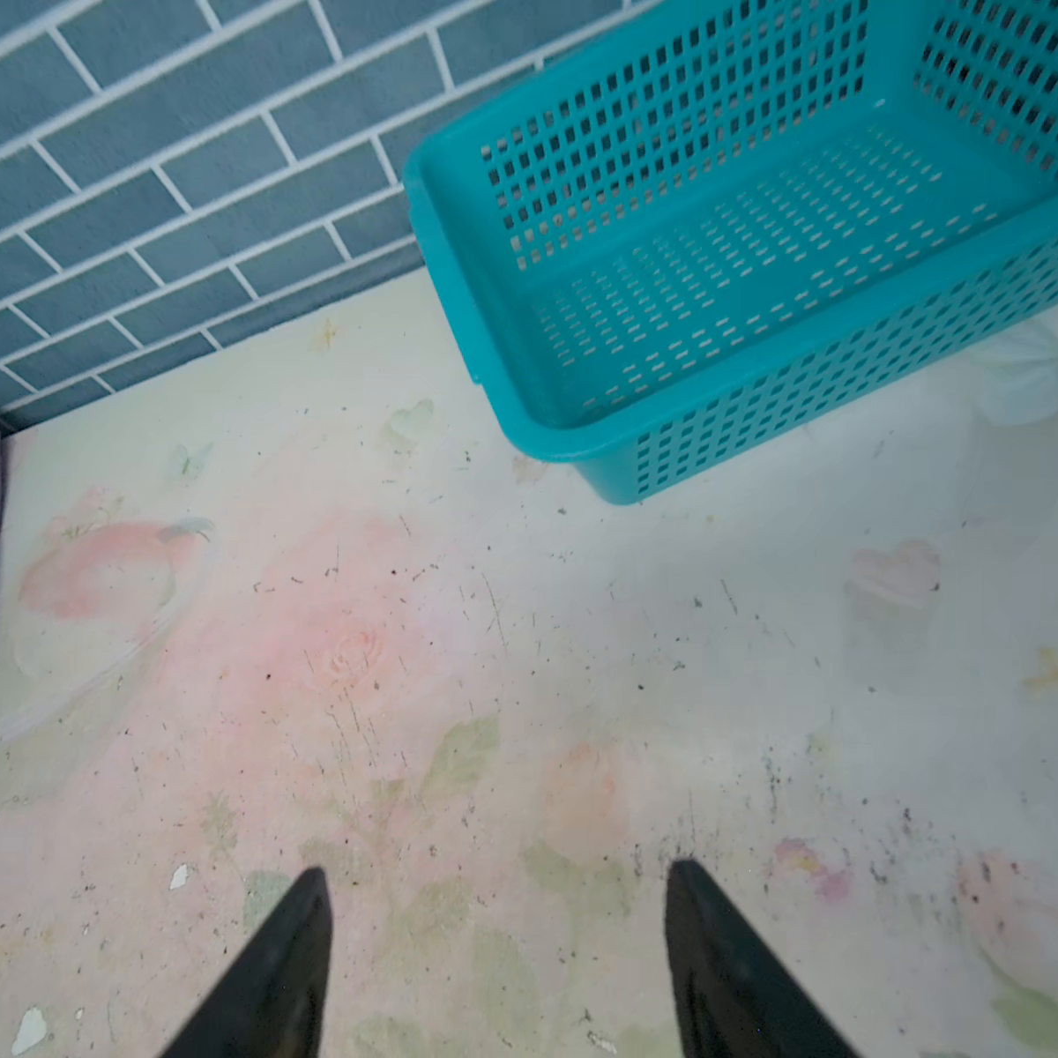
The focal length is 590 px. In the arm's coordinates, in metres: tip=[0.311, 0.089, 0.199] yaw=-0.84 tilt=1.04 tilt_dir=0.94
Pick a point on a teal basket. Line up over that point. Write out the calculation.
Teal basket: at (767, 200)
Spot straight below the gripper: (630, 913)
Error right in the picture ≈ 0.136 m
Error up in the picture ≈ 0.387 m
Picture right, in the arm's axes = (cos(yaw), sin(yaw)) = (cos(-0.84), sin(-0.84)) = (0.667, -0.745)
Picture up, in the arm's axes = (-sin(yaw), cos(yaw)) = (0.745, 0.667)
Move = error right · picture right + error up · picture up = 0.136 · (0.667, -0.745) + 0.387 · (0.745, 0.667) = (0.379, 0.157) m
New position = tip + move = (0.311, 0.089) + (0.379, 0.157) = (0.690, 0.246) m
Length of the move = √(0.379² + 0.157²) = 0.410 m
Lined up already (within 0.02 m)? 0.410 ≥ 0.02, so no
